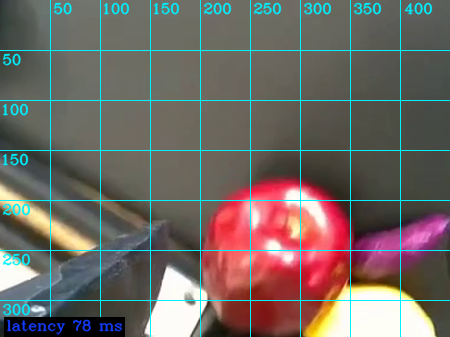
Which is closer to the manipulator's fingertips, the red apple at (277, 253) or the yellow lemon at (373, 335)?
red apple
